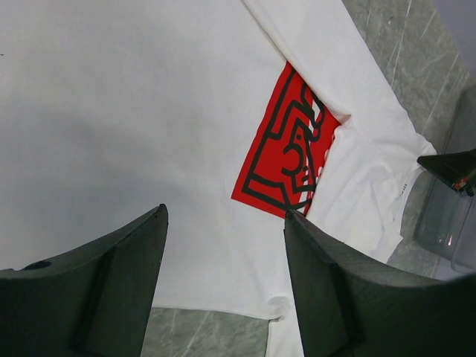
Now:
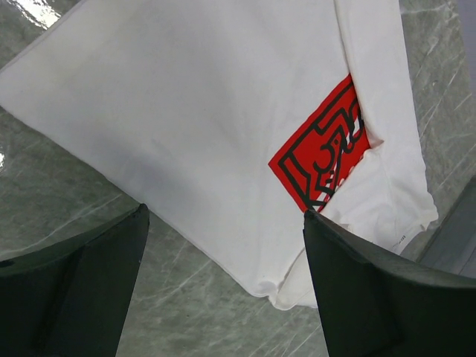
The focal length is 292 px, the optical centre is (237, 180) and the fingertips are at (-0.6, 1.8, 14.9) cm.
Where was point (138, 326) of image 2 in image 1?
out of view
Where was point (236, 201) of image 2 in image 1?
[212, 249]
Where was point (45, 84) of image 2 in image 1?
out of view
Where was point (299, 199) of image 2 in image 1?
[279, 211]
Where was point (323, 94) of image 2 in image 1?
[266, 98]
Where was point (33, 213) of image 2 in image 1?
out of view
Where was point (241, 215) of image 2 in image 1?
[223, 258]
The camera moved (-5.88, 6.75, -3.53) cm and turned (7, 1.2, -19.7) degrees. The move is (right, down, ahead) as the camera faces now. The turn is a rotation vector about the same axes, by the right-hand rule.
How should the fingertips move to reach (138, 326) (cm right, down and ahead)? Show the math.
Same point in image 1: out of view, so can't triangulate
Estimated depth ≈ 30.7 cm
Right of the camera ≈ -10.5 cm
Down from the camera ≈ 15.6 cm
From the fingertips = (right, down, depth) - fingertips = (-10.5, 15.6, 30.7) - (-0.6, 1.8, 14.9) = (-9.9, 13.8, 15.8) cm
Between the fingers? no
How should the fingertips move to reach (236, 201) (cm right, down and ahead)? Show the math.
Same point in image 1: (212, 249)
Lens distortion: small
Without the rotation = (212, 249) rotated by (-7, -1.2, 19.7) degrees = (176, 273)
Shift in y = 273 - 201 = 72 px
Pixels from centre = 273 - 180 = 93 px
Depth = (focal length × move down - pixels from centre × move ahead) / shift = (292 × 6.75 - 93 × (-3.53)) / 72 = (1971 - (-328.29)) / 72 = 2299.29 / 72 = 31.9 cm
Right of the camera = (x - centre x) × depth / focal length = (236 - 237) × 31.9 / 292 = -0.1 cm
Down from the camera = (y - centre y) × depth / focal length = (201 - 180) × 31.9 / 292 = 2.3 cm
From the fingertips = (right, down, depth) - fingertips = (-0.1, 2.3, 31.9) - (-0.6, 1.8, 14.9) = (0.5, 0.5, 17.0) cm
Between the fingers? no
